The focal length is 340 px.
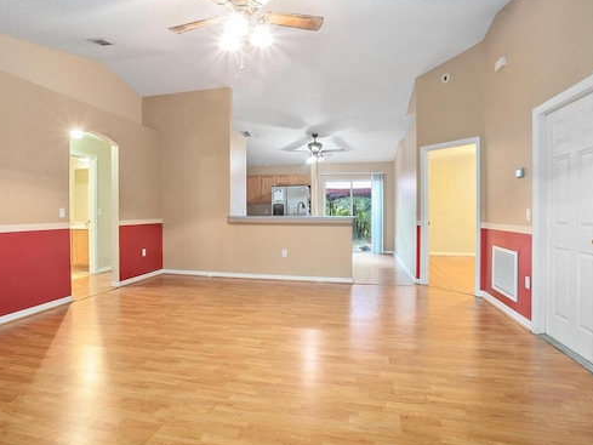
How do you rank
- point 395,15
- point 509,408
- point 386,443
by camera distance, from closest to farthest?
point 386,443
point 509,408
point 395,15

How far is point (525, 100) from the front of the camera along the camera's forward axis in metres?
3.44

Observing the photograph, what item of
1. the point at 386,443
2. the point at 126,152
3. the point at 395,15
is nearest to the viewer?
the point at 386,443

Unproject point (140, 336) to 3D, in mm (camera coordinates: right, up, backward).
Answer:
(-1403, -1015, -2994)

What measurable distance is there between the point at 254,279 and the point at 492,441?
4.03 meters

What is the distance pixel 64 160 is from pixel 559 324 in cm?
528

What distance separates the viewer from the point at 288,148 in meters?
8.39

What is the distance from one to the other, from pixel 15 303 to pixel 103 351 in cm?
153

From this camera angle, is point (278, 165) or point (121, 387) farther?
point (278, 165)

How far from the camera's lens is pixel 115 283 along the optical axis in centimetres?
487

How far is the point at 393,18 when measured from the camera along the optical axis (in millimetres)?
3721

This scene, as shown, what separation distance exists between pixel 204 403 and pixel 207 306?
204cm

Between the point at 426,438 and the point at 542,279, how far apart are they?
2306 mm

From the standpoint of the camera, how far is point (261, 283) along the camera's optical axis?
5.22 metres

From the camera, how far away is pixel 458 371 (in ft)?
8.21

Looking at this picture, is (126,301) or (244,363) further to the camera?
(126,301)

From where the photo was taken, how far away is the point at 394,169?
30.5 ft

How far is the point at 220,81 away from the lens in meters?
5.22

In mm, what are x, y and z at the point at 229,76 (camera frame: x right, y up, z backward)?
(-1020, 2201, -5078)

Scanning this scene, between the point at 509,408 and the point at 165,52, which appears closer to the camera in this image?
the point at 509,408

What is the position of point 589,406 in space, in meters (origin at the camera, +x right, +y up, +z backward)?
(1.67, -1.05, -2.12)

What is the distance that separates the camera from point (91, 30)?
3.54m

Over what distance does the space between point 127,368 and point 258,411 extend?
1091 millimetres
